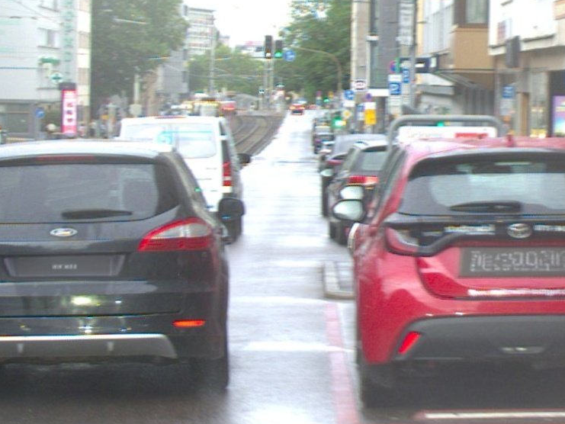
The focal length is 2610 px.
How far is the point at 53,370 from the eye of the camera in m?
14.1

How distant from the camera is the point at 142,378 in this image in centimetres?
1490

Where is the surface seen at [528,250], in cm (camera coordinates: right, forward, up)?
(132, 1400, -21)

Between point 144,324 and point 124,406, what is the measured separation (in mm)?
640

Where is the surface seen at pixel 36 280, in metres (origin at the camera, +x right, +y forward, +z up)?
(-1.32, 14.04, -0.36)

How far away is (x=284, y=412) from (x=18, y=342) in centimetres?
160

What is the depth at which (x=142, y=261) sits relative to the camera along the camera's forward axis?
14.1 meters

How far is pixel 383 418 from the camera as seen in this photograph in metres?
14.2

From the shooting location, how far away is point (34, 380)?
14.8m

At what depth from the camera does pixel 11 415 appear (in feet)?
46.7

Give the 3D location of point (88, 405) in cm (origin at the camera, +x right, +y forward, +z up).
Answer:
(-114, 1529, -112)

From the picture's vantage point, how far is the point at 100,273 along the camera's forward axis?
14.0 meters

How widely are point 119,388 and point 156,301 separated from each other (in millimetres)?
511

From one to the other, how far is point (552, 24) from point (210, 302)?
38812mm

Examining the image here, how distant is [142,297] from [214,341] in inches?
18.2

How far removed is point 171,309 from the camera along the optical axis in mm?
14034

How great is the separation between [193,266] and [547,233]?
192 cm

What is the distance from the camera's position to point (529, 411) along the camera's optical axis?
1399cm
